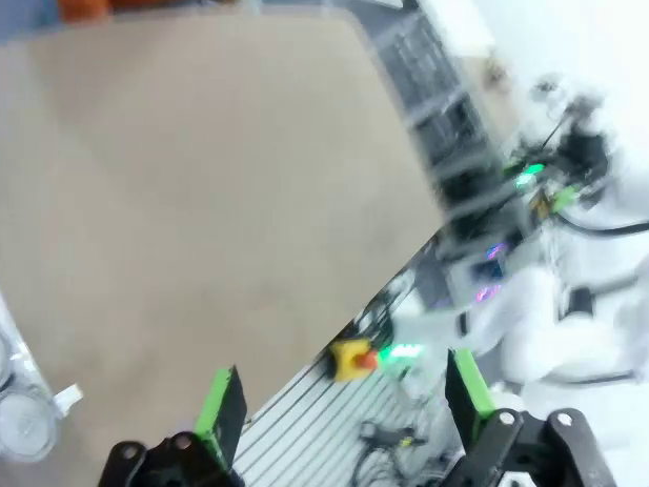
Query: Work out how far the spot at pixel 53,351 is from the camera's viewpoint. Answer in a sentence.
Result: In camera coordinates, the spot at pixel 53,351 has a depth of 32 centimeters.
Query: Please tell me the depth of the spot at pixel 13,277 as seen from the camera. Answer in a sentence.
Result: Relative to the camera, the spot at pixel 13,277 sits at a depth of 31 centimeters.
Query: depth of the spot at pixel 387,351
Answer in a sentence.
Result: The camera's distance to the spot at pixel 387,351 comes out to 89 centimeters.
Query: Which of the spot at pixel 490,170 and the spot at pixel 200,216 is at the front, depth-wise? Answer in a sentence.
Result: The nearer to the camera, of the spot at pixel 490,170 and the spot at pixel 200,216, is the spot at pixel 200,216.
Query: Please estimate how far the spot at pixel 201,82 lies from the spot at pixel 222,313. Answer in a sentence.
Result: The actual distance between the spot at pixel 201,82 and the spot at pixel 222,313 is close to 35 centimeters.
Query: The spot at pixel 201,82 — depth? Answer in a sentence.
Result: In this image, the depth of the spot at pixel 201,82 is roughly 54 centimeters.
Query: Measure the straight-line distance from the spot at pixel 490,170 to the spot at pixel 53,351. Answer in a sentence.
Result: Measured in 3D, the distance from the spot at pixel 490,170 to the spot at pixel 53,351 is 296 centimeters.
